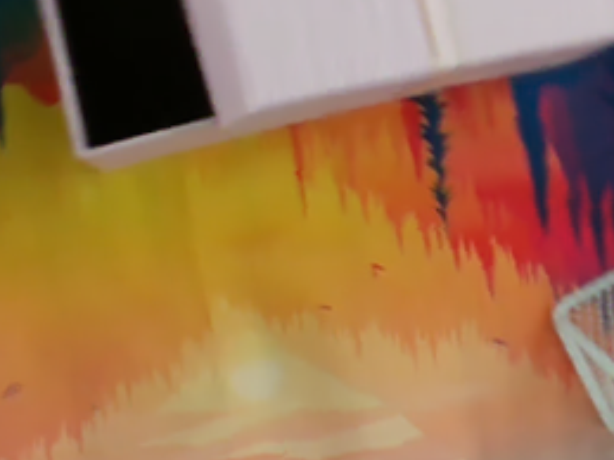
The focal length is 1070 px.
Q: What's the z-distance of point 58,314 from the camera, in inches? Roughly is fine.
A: Point 58,314 appears at a camera distance of 17 inches.
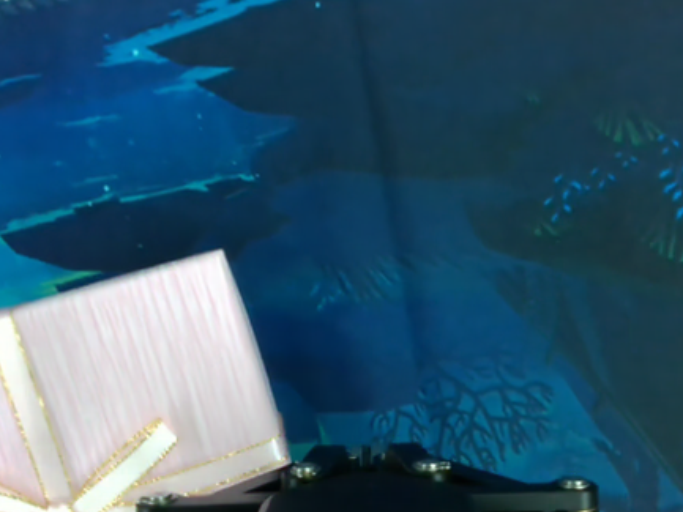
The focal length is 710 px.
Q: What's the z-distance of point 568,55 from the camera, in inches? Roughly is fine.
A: Point 568,55 appears at a camera distance of 11 inches.
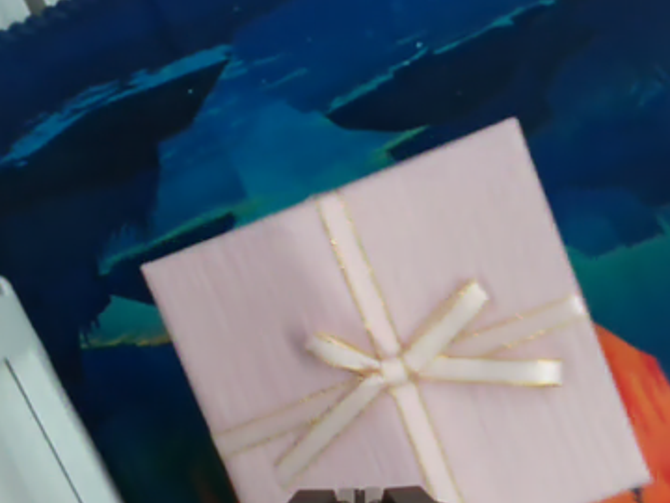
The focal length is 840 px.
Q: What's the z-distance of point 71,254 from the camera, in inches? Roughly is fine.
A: Point 71,254 appears at a camera distance of 15 inches.
